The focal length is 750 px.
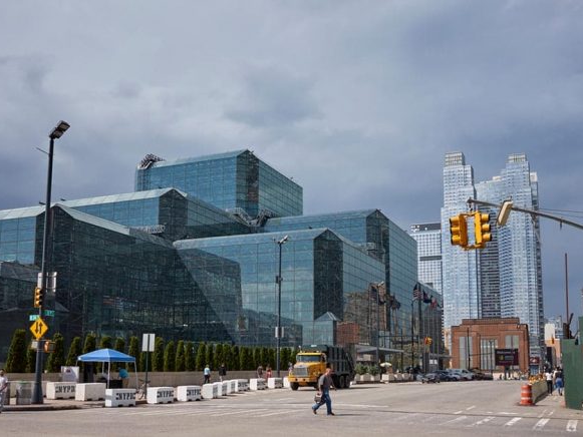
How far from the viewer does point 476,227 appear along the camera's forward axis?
24137 mm

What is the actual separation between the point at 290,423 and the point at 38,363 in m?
13.5

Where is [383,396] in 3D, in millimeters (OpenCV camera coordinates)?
(5244, 10117, 42792)

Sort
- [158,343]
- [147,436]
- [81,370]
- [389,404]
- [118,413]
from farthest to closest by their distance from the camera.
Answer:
[158,343] > [81,370] > [389,404] > [118,413] > [147,436]

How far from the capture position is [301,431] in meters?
20.4

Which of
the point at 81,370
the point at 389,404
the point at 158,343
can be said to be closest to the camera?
the point at 389,404

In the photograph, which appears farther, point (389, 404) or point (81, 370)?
point (81, 370)

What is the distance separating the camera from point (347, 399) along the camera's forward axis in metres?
39.0

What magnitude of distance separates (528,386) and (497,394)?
45.1ft

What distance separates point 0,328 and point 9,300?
11.7 feet

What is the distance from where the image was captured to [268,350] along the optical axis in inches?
2906

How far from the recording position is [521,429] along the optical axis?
22.0m

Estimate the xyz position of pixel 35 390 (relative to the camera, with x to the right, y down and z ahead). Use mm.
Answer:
(-10622, 7144, 31244)

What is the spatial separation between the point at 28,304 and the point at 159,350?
24635mm

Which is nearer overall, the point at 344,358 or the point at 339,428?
the point at 339,428

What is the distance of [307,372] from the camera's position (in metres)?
49.7

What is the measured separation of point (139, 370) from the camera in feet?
178

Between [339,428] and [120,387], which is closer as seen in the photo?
[339,428]

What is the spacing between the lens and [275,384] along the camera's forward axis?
2234 inches

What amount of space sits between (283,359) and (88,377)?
33.8 meters

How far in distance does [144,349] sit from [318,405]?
12.6m

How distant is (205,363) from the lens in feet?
201

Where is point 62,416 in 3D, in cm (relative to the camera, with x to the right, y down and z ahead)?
(-788, 683, 2594)
